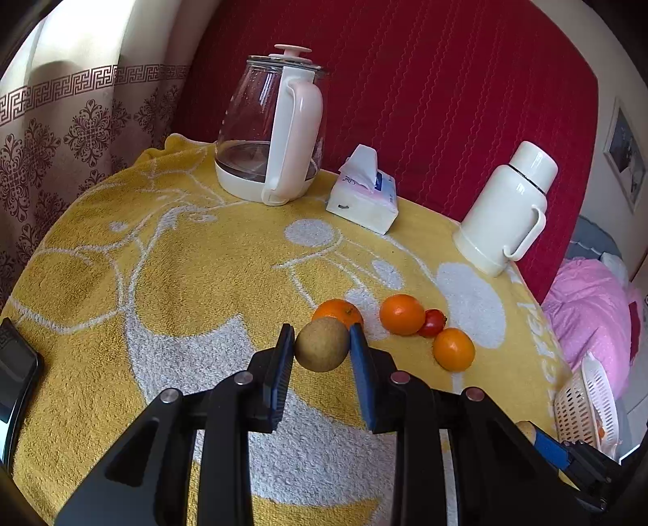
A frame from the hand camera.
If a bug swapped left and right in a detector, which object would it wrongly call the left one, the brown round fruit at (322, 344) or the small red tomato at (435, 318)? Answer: The small red tomato
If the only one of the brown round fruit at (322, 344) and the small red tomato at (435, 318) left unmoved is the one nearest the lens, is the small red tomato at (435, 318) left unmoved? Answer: No
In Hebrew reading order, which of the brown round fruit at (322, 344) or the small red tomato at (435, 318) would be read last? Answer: The brown round fruit
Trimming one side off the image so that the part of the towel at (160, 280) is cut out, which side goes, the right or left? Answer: Left
